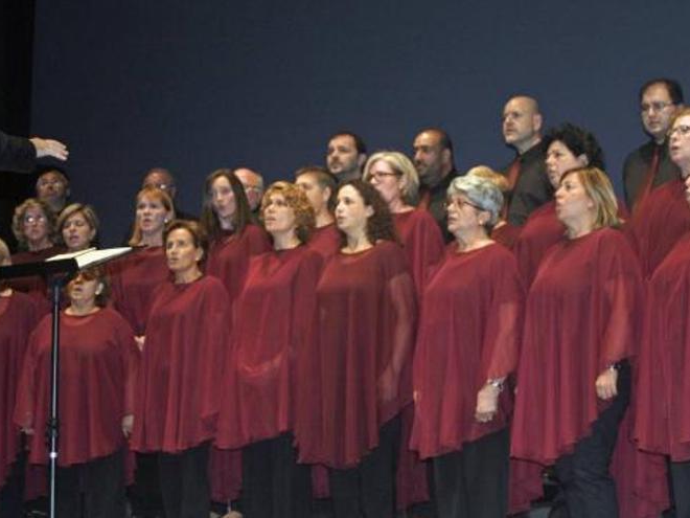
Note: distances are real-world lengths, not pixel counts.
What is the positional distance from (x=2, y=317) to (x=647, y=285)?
4.58m

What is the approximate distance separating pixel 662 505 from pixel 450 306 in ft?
3.87

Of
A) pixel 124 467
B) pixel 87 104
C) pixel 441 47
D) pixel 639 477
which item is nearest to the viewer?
pixel 639 477

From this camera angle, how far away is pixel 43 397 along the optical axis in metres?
14.0

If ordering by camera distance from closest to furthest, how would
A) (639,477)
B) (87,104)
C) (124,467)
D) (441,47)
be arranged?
(639,477), (124,467), (441,47), (87,104)

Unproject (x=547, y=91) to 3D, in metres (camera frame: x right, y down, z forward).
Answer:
(1.08, -0.89, 15.87)

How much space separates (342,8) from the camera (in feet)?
58.2

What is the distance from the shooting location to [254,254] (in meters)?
13.7

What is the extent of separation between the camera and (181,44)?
19122 millimetres

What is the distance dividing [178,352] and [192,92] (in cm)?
592

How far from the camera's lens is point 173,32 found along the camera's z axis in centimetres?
1920

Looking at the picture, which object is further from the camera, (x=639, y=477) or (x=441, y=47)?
(x=441, y=47)

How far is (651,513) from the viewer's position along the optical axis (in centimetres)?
1107

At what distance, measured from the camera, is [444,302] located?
38.1 feet

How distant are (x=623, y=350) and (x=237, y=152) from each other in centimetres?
809

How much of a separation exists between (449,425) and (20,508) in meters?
3.80

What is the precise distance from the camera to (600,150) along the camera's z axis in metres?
12.4

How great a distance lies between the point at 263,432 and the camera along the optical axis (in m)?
12.5

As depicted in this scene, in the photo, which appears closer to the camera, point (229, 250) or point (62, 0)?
point (229, 250)

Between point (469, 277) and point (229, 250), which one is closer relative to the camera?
point (469, 277)

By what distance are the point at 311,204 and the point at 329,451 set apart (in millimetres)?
1545

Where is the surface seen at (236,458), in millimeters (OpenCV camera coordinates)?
(-496, 914, 13585)

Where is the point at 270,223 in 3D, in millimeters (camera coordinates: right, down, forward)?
(-326, -155, 12952)
